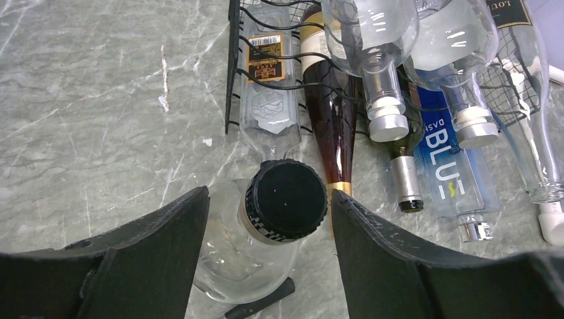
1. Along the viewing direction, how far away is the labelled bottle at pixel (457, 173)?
36.6 centimeters
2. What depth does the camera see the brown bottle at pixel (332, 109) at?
35.9 centimeters
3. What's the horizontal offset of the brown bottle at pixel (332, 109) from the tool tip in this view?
6.8 centimeters right
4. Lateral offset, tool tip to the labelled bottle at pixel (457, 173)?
23.0 centimeters right
